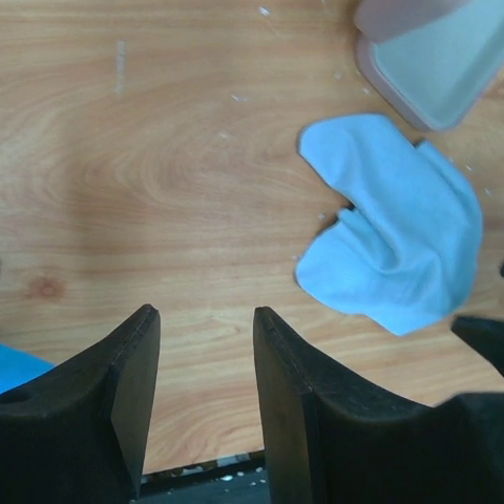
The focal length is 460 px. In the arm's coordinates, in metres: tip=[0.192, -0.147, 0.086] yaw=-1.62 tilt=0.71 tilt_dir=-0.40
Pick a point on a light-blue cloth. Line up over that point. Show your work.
Light-blue cloth: at (389, 265)
Spot straight below the gripper: (162, 260)
Gap right in the image ≈ 0.128 m
Gap up in the image ≈ -0.008 m
Image right, in the arm's axes = (cos(yaw), sin(yaw)) = (cos(-1.62), sin(-1.62)) = (-0.049, -0.999)
Image up, in the arm's axes = (-sin(yaw), cos(yaw)) = (0.999, -0.049)
Move = gap right · image right + gap up · image up = 0.128 · (-0.049, -0.999) + (-0.008) · (0.999, -0.049) = (-0.014, -0.127) m
New position = tip + move = (0.192, -0.147) + (-0.014, -0.127) = (0.178, -0.274) m
Distance to move = √((-0.014)² + (-0.127)²) = 0.128 m
Lined up to begin with (within 0.02 m)? 0.128 ≥ 0.02, so no
